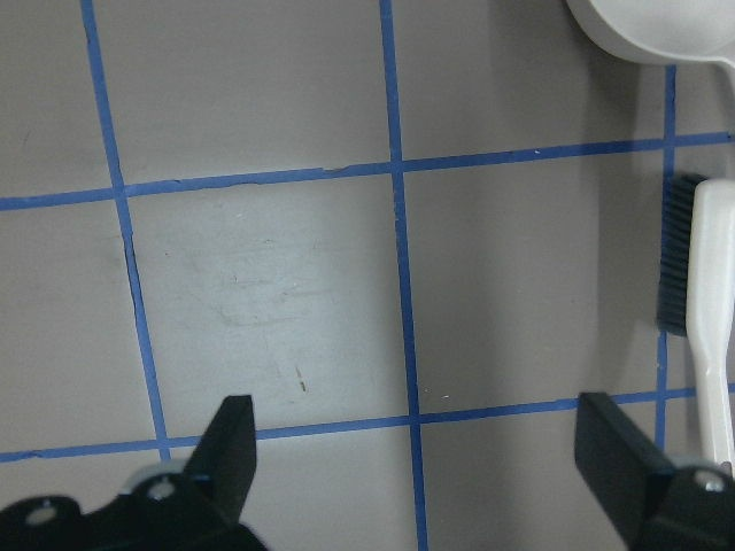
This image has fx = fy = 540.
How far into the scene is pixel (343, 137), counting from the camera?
~46 centimetres
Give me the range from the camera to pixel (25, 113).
~44 centimetres
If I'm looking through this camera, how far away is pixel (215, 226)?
~47 centimetres
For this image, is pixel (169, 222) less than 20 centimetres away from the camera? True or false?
false
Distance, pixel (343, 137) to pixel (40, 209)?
~27 centimetres
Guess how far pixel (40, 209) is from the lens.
~46 centimetres
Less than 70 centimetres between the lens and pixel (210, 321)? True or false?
true
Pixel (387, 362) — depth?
~50 centimetres
